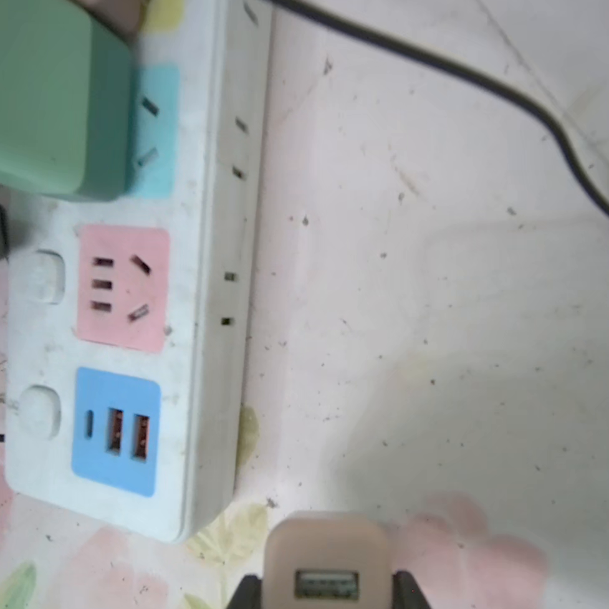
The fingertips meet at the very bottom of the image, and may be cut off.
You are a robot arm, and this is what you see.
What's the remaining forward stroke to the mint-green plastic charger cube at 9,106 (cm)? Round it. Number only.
4
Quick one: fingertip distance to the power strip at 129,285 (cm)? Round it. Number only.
10
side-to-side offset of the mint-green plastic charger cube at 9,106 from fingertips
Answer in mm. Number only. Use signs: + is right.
-69
